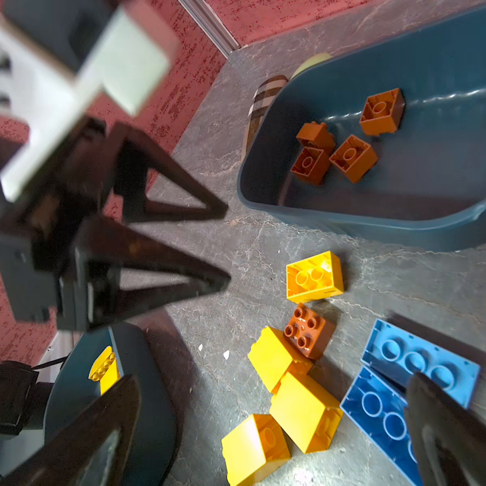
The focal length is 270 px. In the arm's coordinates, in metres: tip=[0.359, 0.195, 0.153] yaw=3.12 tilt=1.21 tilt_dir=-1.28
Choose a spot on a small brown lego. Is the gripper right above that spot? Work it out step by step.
Small brown lego: at (309, 329)
Where the gripper would land: (383, 414)
Gap right in the image: about -0.046 m
Gap up in the image: about 0.059 m
Image right, in the arm's axes = (cos(yaw), sin(yaw)) = (cos(3.12), sin(3.12)) = (-1.000, 0.022)
Image up, in the arm's axes = (-sin(yaw), cos(yaw)) = (-0.022, -1.000)
Move = gap right * image right + gap up * image up = -0.046 * (-1.000, 0.022) + 0.059 * (-0.022, -1.000) = (0.045, -0.060) m
Goal = tip + move = (0.359, 0.195) + (0.045, -0.060) = (0.404, 0.135) m
Distance to move = sqrt(0.045^2 + (-0.060)^2) = 0.075 m
Lined up (within 0.02 m)? 0.075 >= 0.02, so no
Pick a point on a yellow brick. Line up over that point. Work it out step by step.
Yellow brick: at (274, 357)
Where the gripper would land: (383, 414)
Gap right in the image: about -0.076 m
Gap up in the image: about 0.042 m
Image right, in the arm's axes = (cos(yaw), sin(yaw)) = (cos(3.12), sin(3.12)) = (-1.000, 0.022)
Image up, in the arm's axes = (-sin(yaw), cos(yaw)) = (-0.022, -1.000)
Move = gap right * image right + gap up * image up = -0.076 * (-1.000, 0.022) + 0.042 * (-0.022, -1.000) = (0.075, -0.044) m
Goal = tip + move = (0.359, 0.195) + (0.075, -0.044) = (0.434, 0.151) m
Distance to move = sqrt(0.075^2 + (-0.044)^2) = 0.087 m
Lined up to begin with (within 0.02 m)? 0.087 >= 0.02, so no
